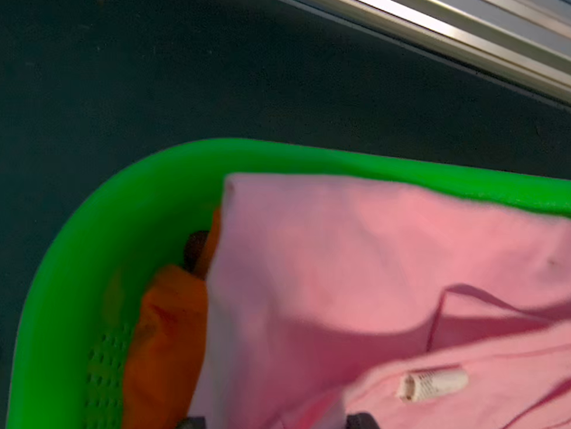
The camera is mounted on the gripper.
Operator: remaining TCP advance to the green basket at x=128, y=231?
a. 10.4 cm b. 6.2 cm
Robot: b
Operator: Compared with the jaws, is the green basket on the left or the right?
a. left b. right
Robot: a
